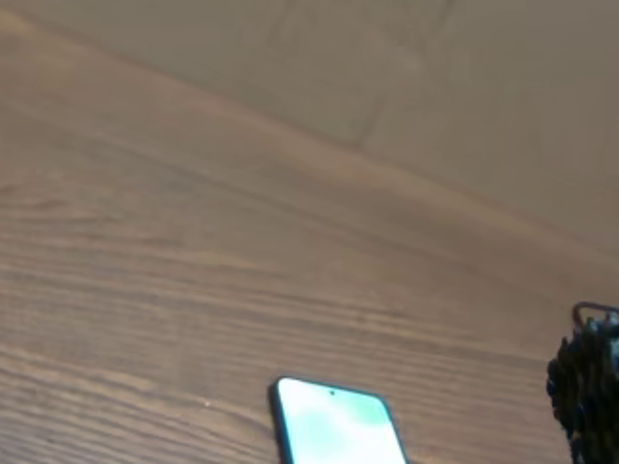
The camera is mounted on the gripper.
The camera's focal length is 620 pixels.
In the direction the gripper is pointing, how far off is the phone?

Around 15.1 cm to go.

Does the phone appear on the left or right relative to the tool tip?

I'd say right.

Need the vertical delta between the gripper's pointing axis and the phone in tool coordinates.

21.4 cm down in the tool frame.

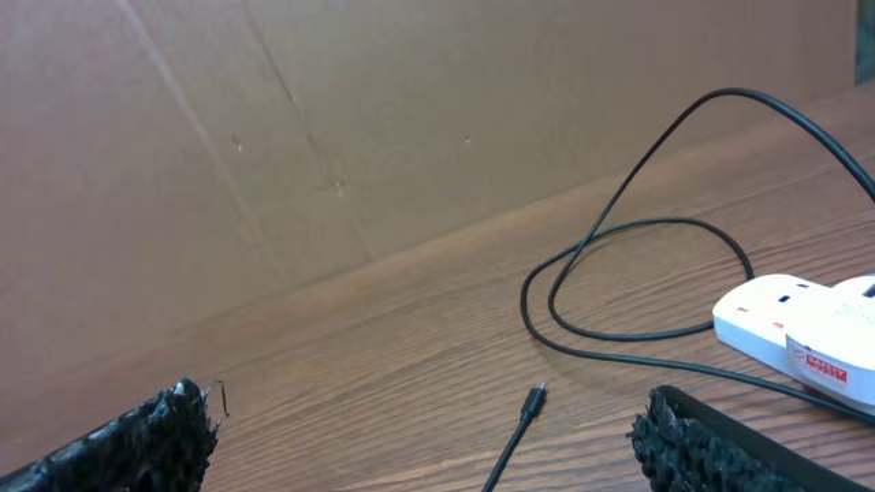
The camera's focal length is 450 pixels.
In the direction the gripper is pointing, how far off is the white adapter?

Around 13.7 cm to go.

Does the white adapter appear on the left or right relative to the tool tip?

I'd say right.

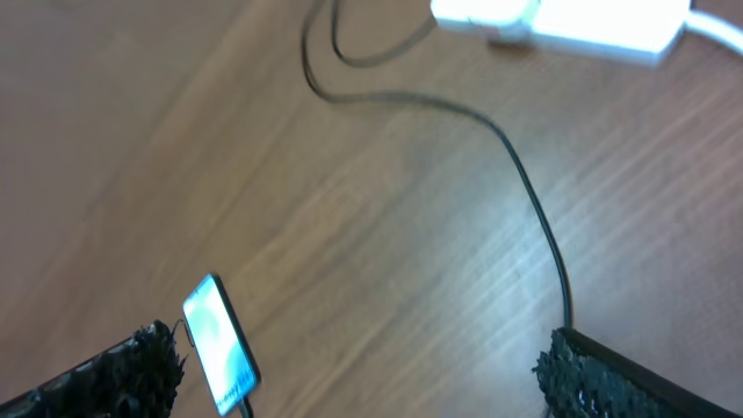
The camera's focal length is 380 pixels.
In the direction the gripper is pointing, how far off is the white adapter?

Around 24.7 cm to go.

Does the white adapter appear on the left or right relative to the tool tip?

I'd say right.

